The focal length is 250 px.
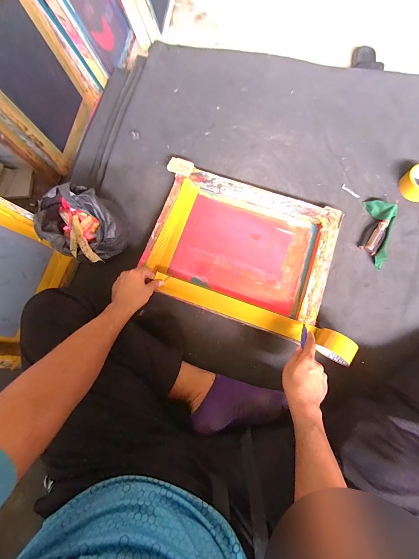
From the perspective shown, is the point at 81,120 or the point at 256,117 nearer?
the point at 256,117

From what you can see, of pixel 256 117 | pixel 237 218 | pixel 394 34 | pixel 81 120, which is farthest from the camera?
pixel 394 34

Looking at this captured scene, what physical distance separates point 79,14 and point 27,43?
0.27 m

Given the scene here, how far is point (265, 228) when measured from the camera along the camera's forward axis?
0.71 metres

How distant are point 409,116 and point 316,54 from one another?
555mm

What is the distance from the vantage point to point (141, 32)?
987 millimetres

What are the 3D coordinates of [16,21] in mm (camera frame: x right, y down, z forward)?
(-504, -673, 648)

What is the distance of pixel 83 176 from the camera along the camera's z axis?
2.574 feet

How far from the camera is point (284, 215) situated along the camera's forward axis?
702 mm

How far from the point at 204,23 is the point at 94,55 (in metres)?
0.54

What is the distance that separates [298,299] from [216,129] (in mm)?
596

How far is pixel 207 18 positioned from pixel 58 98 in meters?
0.78

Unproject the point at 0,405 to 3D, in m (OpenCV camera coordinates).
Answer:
(-0.259, 0.156, 0.307)

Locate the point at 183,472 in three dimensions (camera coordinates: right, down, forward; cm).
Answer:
(-4.5, 33.1, 42.5)

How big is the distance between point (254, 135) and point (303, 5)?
865mm

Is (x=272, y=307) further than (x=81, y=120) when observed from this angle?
No

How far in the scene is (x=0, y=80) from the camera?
2.149 ft

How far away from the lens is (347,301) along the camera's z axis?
65.9 cm

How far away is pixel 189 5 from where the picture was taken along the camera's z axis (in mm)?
1097

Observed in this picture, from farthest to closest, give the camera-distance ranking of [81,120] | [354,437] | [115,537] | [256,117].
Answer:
[81,120] > [256,117] > [354,437] > [115,537]

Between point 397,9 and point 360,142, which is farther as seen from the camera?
point 397,9

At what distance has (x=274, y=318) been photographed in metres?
0.62

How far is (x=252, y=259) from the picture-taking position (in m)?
0.69
